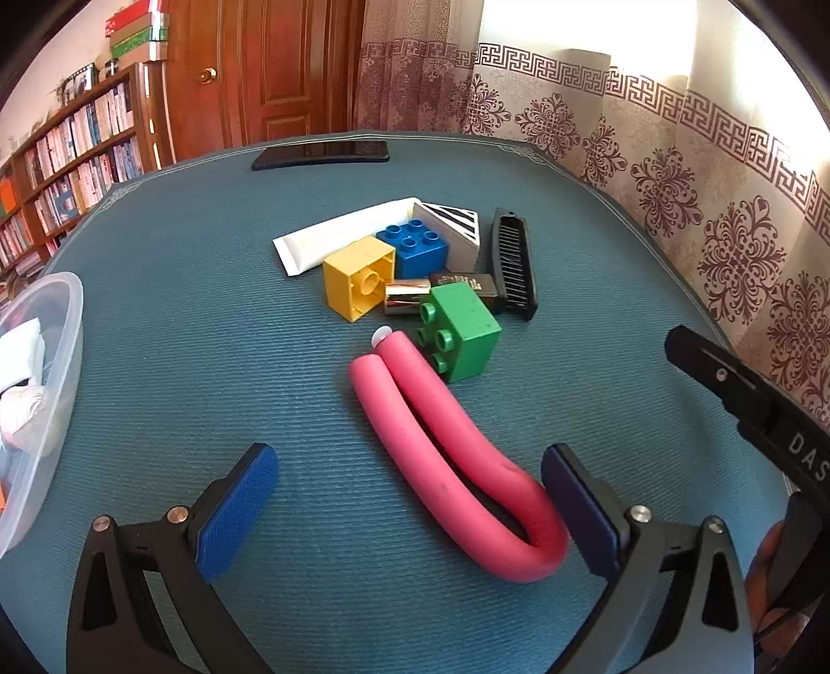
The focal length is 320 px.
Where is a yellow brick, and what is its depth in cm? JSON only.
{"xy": [358, 272], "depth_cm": 14.5}
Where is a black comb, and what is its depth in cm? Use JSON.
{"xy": [508, 239], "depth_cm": 19.9}
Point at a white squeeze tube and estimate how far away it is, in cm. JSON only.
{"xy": [301, 249], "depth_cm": 18.0}
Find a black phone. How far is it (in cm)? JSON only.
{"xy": [327, 151], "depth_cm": 31.7}
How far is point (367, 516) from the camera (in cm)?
10.5
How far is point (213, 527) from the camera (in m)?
0.06
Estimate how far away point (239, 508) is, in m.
0.08
